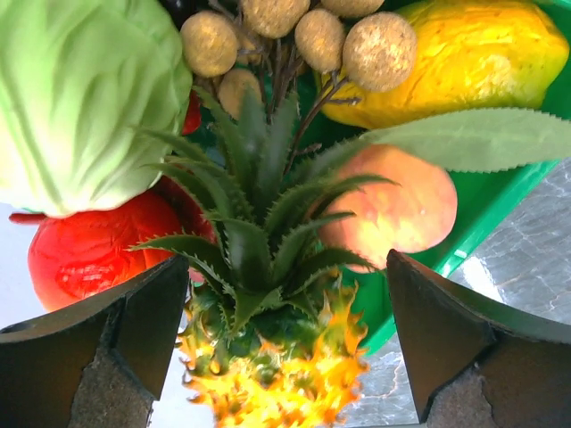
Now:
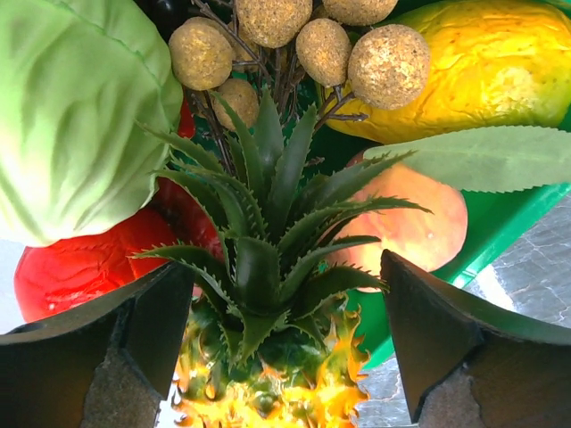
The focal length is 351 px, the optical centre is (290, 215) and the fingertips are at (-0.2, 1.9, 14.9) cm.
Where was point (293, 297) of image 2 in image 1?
[287, 276]
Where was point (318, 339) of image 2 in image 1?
[311, 313]
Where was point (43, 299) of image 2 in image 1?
[57, 271]
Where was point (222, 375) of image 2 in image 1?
[225, 352]
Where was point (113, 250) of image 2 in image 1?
[125, 228]
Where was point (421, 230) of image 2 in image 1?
[414, 206]
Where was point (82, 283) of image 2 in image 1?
[95, 257]
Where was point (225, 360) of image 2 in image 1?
[225, 337]
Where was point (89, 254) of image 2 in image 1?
[102, 231]
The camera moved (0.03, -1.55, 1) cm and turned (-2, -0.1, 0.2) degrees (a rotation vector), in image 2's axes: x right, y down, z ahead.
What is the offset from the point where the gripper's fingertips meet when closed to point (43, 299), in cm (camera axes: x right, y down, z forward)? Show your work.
Match in image 1: (57, 271)
Lens distortion: small
With the camera's turn undone = (57, 271) rotated by (2, 0.1, -0.2) degrees = (59, 259)
Disparity in y = 259 − 299 = -40 px
Pixels from centre = 259 − 215 = 44 px
Depth = (focal length × move down − pixels from centre × move ahead) ÷ disparity = (351 × (-1.55) − 44 × 1) ÷ (-40) = (-544.05 − 44) ÷ (-40) = -588.05 ÷ (-40) = 14.7 cm
Right of the camera ≈ -10.5 cm
Down from the camera ≈ 3.6 cm
Offset = (right, down, depth) − fingertips = (-10.5, 3.6, 14.7) − (-0.2, 1.9, 14.9) = (-10.3, 1.7, -0.2) cm
Between the fingers? no
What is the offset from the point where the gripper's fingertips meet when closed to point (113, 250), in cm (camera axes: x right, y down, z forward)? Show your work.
Match in image 1: (125, 228)
Lens distortion: small
With the camera's turn undone = (125, 228) rotated by (2, 0.1, -0.2) degrees = (126, 216)
Disparity in y = 216 − 250 = -34 px
Pixels from centre = 216 − 215 = 1 px
Depth = (focal length × move down − pixels from centre × move ahead) ÷ disparity = (351 × (-1.55) − 1 × 1) ÷ (-34) = (-544.05 − 1) ÷ (-34) = -545.05 ÷ (-34) = 16.0 cm
Right of the camera = (x − centre x) × depth ÷ focal length = (113 − 290) × 16.0 ÷ 351 = -8.1 cm
Down from the camera = (y − centre y) × depth ÷ focal length = (250 − 215) × 16.0 ÷ 351 = 1.6 cm
Offset = (right, down, depth) − fingertips = (-8.1, 1.6, 16.0) − (-0.2, 1.9, 14.9) = (-7.9, -0.3, 1.1) cm
Between the fingers? no
